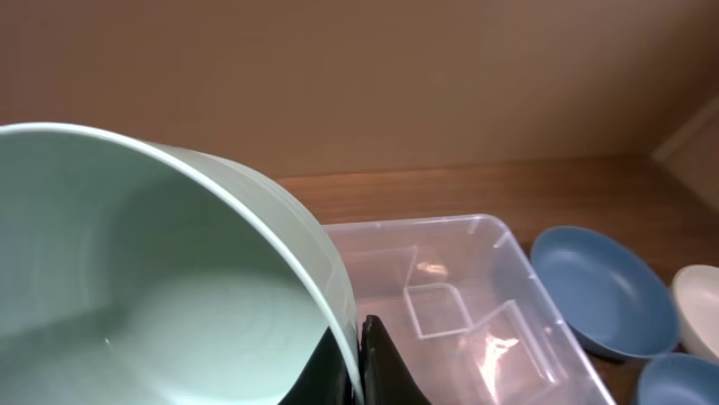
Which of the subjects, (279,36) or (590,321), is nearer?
(279,36)

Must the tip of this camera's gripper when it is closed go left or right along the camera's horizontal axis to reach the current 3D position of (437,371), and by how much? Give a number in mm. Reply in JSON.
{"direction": "right", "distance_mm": 91}

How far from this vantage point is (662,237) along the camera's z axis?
0.649 metres

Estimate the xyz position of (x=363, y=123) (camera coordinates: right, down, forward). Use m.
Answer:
(0.005, -0.120, 0.551)

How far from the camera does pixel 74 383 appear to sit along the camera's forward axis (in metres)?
0.119

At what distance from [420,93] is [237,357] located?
484mm

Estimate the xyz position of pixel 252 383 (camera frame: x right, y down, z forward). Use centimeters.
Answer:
(-3.8, 6.4, 12.9)

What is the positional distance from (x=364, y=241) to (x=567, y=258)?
0.373m

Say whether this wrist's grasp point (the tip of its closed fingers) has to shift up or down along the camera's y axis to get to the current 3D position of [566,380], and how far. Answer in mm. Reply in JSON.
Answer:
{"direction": "down", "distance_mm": 128}

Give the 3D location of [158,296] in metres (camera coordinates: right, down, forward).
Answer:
(-0.072, 0.033, 0.129)

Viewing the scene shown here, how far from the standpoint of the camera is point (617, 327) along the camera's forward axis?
1.654ft

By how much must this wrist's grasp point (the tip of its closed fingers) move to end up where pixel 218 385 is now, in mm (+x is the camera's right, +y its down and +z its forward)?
(-50, 32, 35)

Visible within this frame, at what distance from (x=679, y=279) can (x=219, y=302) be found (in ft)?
2.134

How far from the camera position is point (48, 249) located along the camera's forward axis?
11.2 centimetres

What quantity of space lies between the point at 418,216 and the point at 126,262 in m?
0.495

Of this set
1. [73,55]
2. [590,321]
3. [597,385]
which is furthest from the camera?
[590,321]

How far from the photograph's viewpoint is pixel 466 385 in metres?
0.416

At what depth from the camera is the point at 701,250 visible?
0.644 m

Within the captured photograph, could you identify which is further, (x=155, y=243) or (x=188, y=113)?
(x=188, y=113)

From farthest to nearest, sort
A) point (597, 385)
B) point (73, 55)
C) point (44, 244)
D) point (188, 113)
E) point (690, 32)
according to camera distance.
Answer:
1. point (690, 32)
2. point (188, 113)
3. point (73, 55)
4. point (597, 385)
5. point (44, 244)

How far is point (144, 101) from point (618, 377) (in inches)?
26.60

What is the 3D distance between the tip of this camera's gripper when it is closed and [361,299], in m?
0.384

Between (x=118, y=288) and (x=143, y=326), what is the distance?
0.053 feet

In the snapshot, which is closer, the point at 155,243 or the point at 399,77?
the point at 155,243

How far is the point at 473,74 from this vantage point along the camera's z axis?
0.541 m

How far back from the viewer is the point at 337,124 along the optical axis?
1.771ft

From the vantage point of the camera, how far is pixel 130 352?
12.9cm
